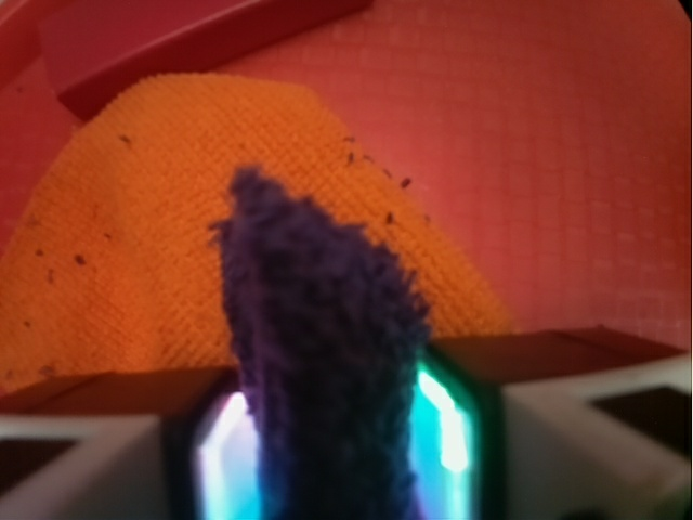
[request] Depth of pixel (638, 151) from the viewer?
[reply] 0.102 metres
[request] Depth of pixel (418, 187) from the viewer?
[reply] 0.098 metres
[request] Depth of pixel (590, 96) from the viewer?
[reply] 0.103 metres
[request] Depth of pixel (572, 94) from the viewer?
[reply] 0.103 metres
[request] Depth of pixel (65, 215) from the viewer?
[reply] 0.087 metres
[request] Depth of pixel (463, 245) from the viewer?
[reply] 0.096 metres
